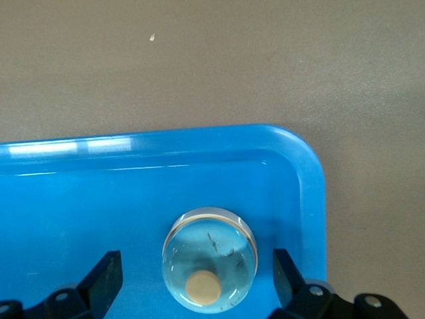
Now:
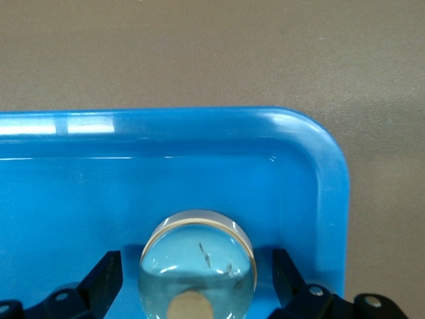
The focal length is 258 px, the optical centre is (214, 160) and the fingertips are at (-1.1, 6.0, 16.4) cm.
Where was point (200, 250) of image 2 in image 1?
[208, 239]
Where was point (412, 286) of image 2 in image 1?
[391, 265]
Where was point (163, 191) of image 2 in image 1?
[177, 193]
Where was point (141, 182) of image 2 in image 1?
[159, 187]
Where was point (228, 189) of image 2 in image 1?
[230, 188]
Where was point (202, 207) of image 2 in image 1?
[210, 204]
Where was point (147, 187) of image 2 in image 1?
[164, 190]
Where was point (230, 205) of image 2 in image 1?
[233, 201]
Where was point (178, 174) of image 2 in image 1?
[189, 179]
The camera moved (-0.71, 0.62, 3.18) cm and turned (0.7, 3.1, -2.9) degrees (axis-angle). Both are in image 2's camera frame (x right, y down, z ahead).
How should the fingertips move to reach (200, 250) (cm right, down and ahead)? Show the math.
Same point in image 1: (208, 239)
Lens distortion: small
Without the rotation = (208, 239) rotated by (-0.7, -3.1, 2.9) degrees = (190, 242)
Disparity in x = 190 - 200 = -10 px
Pixels from centre = 190 - 214 = -24 px
Depth = (focal length * move right - pixels from centre * move ahead) / disparity = (258 * (-0.71) - (-24) * 3.18) / (-10) = (-183.18 - (-76.32)) / (-10) = -106.86 / (-10) = 10.7 cm
Right of the camera = (x - centre x) * depth / focal length = (200 - 214) * 10.7 / 258 = -0.6 cm
Down from the camera = (y - centre y) * depth / focal length = (250 - 160) * 10.7 / 258 = 3.7 cm
From the fingertips = (right, down, depth) - fingertips = (-0.6, 3.7, 10.7) - (-1.1, 6.0, 16.4) = (0.5, -2.3, -5.7) cm
If I closed now, would that point be between the fingertips? no
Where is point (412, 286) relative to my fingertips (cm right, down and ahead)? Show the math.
Same point in image 1: (391, 265)
Lens distortion: small
Without the rotation = (391, 265) rotated by (-0.7, -3.1, 2.9) degrees = (367, 273)
Disparity in x = 367 - 412 = -45 px
Pixels from centre = 367 - 214 = 153 px
Depth = (focal length * move right - pixels from centre * move ahead) / disparity = (258 * (-0.71) - 153 * 3.18) / (-45) = (-183.18 - 486.54) / (-45) = -669.72 / (-45) = 14.9 cm
Right of the camera: about 11.6 cm
Down from the camera: about 7.3 cm
From the fingertips = (right, down, depth) - fingertips = (11.6, 7.3, 14.9) - (-1.1, 6.0, 16.4) = (12.7, 1.3, -1.5) cm
If I closed now, would that point be between the fingertips? no
